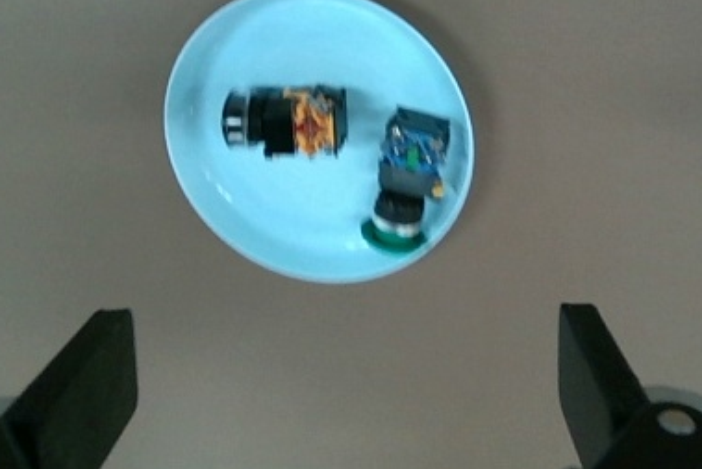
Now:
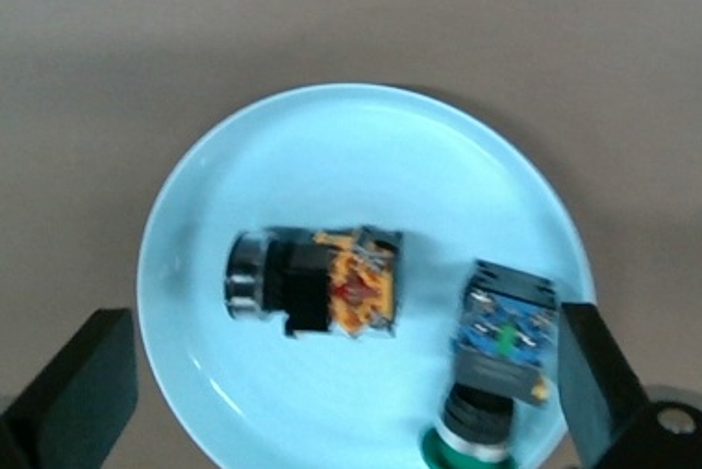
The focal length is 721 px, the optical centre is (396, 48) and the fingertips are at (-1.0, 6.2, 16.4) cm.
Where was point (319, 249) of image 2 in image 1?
[285, 101]
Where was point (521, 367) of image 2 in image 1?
[424, 177]
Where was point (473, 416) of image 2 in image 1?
[392, 207]
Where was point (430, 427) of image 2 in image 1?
[367, 217]
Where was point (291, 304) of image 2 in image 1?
[268, 137]
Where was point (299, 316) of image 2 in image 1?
[273, 145]
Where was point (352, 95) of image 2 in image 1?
out of view
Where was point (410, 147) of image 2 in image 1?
[350, 29]
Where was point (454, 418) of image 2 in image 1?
[381, 209]
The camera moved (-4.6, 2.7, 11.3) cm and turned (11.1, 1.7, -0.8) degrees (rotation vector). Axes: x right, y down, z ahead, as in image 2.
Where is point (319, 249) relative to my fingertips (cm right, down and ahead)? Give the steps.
Match in image 1: (285, 101)
Lens distortion: small
Corrected for the turn = (285, 101) rotated by (-11.1, -1.7, 0.8) degrees = (257, 244)
Disparity in x = 257 - 319 = -62 px
Pixels from centre = 257 - 396 = -139 px
Depth = (focal length × move right - pixels from centre × move ahead) / disparity = (721 × (-4.6) - (-139) × 11.3) / (-62) = (-3316.6 - (-1570.7)) / (-62) = -1745.9 / (-62) = 28.2 cm
Right of the camera = (x - centre x) × depth / focal length = (319 - 396) × 28.2 / 721 = -3.0 cm
Down from the camera = (y - centre y) × depth / focal length = (249 - 48) × 28.2 / 721 = 7.9 cm
From the fingertips = (right, down, depth) - fingertips = (-3.0, 7.9, 28.2) - (-1.0, 6.2, 16.4) = (-2.0, 1.7, 11.8) cm
If I closed now, would that point be between the fingertips? no
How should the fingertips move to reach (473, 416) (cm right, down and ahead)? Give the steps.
Match in image 1: (392, 207)
Lens distortion: small
Corrected for the turn = (392, 207) rotated by (-11.1, -1.7, 0.8) degrees = (366, 362)
Disparity in x = 366 - 473 = -107 px
Pixels from centre = 366 - 396 = -30 px
Depth = (focal length × move right - pixels from centre × move ahead) / disparity = (721 × (-4.6) - (-30) × 11.3) / (-107) = (-3316.6 - (-339)) / (-107) = -2977.6 / (-107) = 27.8 cm
Right of the camera = (x - centre x) × depth / focal length = (473 - 396) × 27.8 / 721 = 3.0 cm
Down from the camera = (y - centre y) × depth / focal length = (416 - 48) × 27.8 / 721 = 14.2 cm
From the fingertips = (right, down, depth) - fingertips = (3.0, 14.2, 27.8) - (-1.0, 6.2, 16.4) = (4.0, 8.0, 11.4) cm
If I closed now, would that point be between the fingertips? no
